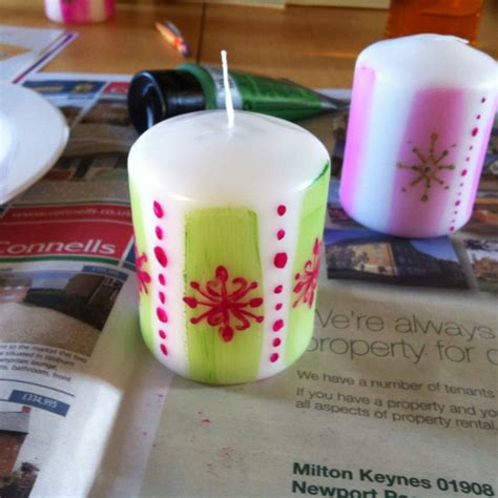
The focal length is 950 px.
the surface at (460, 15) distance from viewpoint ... 23 inches
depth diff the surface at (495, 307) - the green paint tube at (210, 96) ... -4 inches
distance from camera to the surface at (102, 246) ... 16 inches
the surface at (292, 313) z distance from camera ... 13 inches
